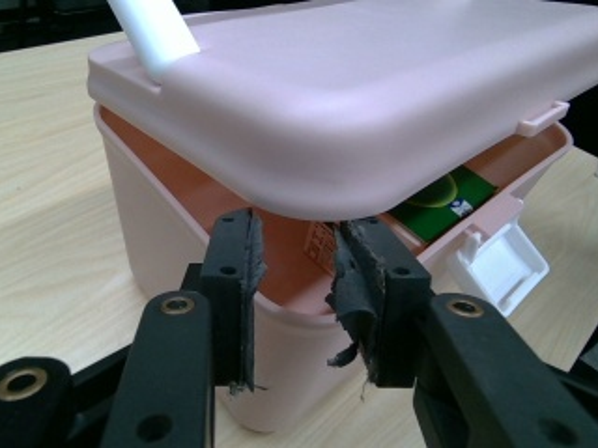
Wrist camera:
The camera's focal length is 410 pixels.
Determine the additional camera distance of the point at (42,58) over the point at (131,230).

231 mm.

Say how far the point at (548,84) is from the point at (131,230).

201 mm.

checking depth order, the point at (333,105) or the point at (548,84) nearer the camera?

The point at (333,105).

What's farther from the viewpoint: the point at (167,137) or the point at (66,198)?

The point at (66,198).

